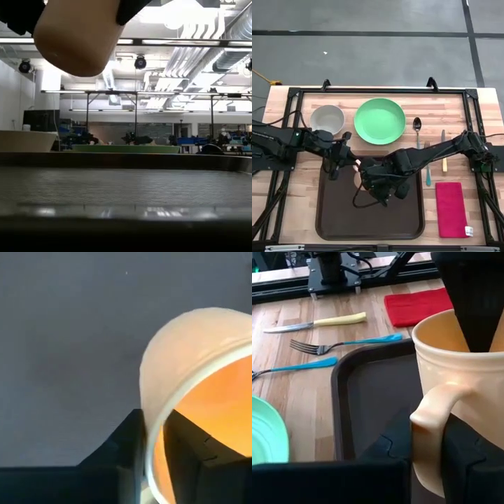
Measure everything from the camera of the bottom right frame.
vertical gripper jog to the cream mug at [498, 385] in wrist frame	Up 0.020m
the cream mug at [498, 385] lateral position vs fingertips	Right 0.029m
